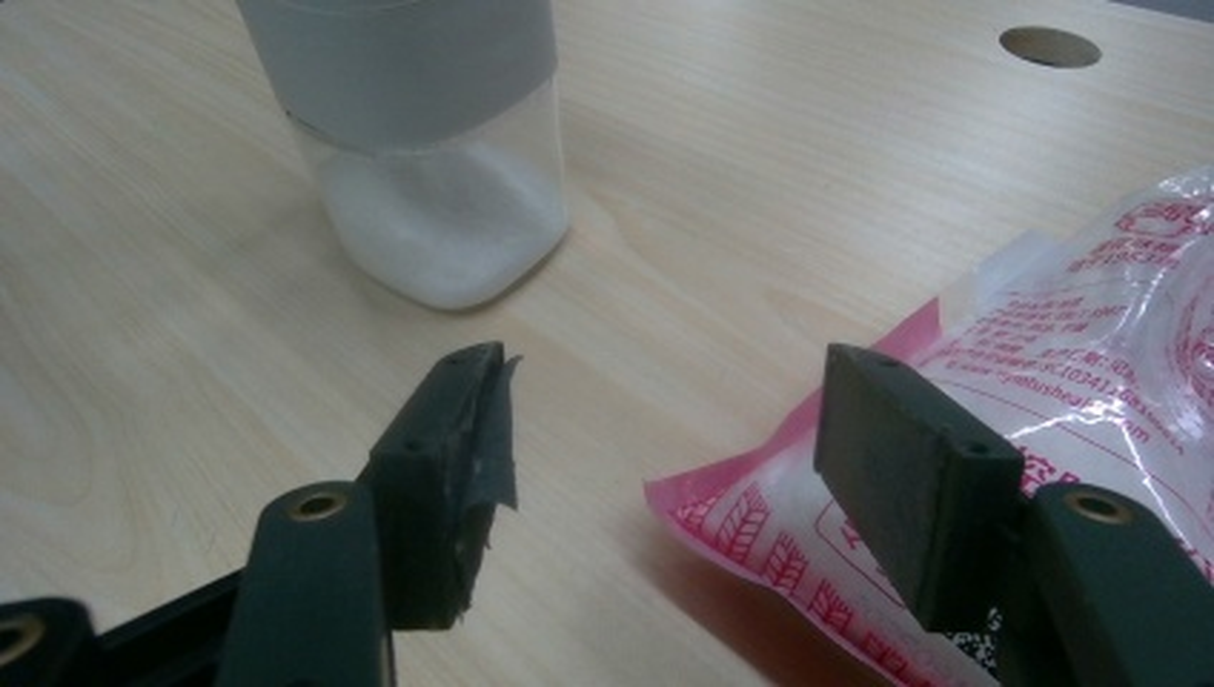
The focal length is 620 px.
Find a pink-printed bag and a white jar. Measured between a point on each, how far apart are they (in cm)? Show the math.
Pink-printed bag: at (1069, 350), depth ≈ 13.4 cm
White jar: at (416, 81), depth ≈ 15.0 cm
Offset in the image plane ≈ 16.1 cm
Depth offset = 15.0 − 13.4 = 1.6 cm
Distance = √(offset in the image plane² + depth offset²) = √(16.1² + 1.6²) = 16.2 cm
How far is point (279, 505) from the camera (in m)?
0.065
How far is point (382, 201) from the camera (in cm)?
18.4
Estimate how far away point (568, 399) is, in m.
0.193
